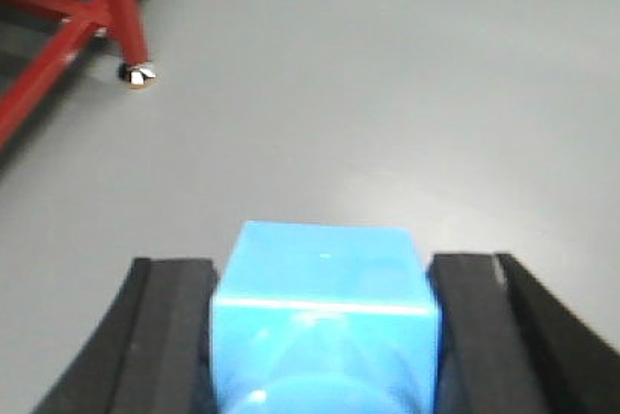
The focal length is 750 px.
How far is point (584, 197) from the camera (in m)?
1.422
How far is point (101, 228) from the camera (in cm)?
136.3
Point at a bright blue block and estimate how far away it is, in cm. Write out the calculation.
Location: (325, 310)
Endpoints: (212, 351), (435, 362)
Size in the image = √((435 − 212)² + (362 − 351)²) = 223 px
Real size ≈ 3.2 cm
Distance = focal length × real size ÷ size in the image = 750 × 3.2 ÷ 223 = 10.8 cm
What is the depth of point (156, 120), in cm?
152.4
